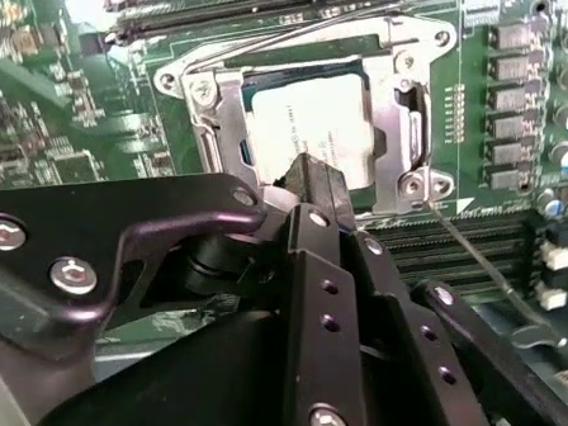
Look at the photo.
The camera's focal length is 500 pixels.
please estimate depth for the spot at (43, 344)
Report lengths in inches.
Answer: Roughly 2.7 in.
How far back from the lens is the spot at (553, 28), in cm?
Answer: Roughly 16.7 cm.
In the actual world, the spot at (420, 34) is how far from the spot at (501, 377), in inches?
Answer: Roughly 4.5 in.
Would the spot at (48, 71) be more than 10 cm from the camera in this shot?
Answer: Yes.
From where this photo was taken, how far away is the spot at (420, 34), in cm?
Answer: Roughly 16.7 cm.
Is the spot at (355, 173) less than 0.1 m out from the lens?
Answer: No.
